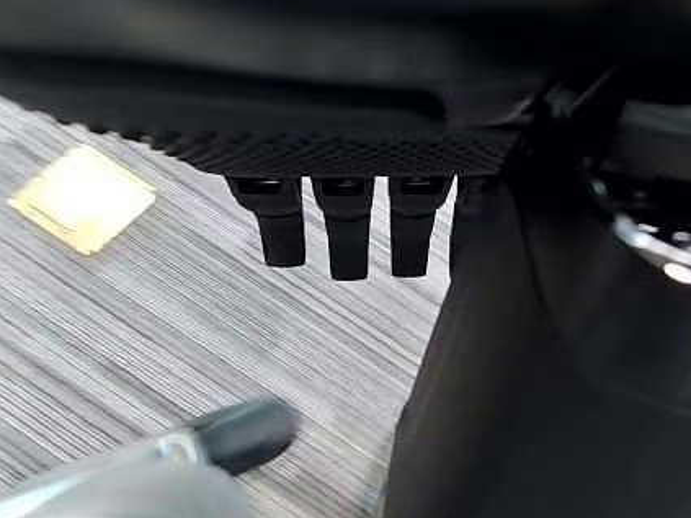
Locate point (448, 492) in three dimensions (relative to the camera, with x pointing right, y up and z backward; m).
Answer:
(0.017, -0.039, -0.085)

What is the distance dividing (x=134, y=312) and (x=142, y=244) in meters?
0.08

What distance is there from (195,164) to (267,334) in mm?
546

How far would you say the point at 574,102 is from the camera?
0.06 meters

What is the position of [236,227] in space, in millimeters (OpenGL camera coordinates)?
(-140, 41, -653)

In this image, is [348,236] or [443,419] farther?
[348,236]

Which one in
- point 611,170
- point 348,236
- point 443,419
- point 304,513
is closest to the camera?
point 611,170

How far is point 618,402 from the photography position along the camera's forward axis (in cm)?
5.9

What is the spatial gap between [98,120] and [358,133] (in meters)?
0.04

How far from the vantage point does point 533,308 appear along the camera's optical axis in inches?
2.53

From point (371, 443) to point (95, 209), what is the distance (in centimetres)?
44.3

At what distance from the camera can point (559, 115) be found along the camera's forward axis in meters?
0.06

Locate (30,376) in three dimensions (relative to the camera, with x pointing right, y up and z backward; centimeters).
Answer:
(-34.5, -12.8, -58.9)

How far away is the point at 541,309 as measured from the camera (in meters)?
0.06

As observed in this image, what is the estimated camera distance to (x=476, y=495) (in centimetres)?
7.9

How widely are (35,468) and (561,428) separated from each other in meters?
0.65

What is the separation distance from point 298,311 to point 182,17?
23.32 inches

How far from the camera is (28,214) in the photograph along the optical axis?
24.84 inches

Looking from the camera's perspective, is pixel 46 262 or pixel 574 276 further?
pixel 46 262

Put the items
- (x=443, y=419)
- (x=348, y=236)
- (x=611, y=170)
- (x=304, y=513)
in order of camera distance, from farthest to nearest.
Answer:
1. (x=304, y=513)
2. (x=348, y=236)
3. (x=443, y=419)
4. (x=611, y=170)

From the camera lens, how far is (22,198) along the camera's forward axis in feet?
2.08

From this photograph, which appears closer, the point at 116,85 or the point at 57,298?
the point at 116,85

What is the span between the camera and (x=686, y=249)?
0.176ft
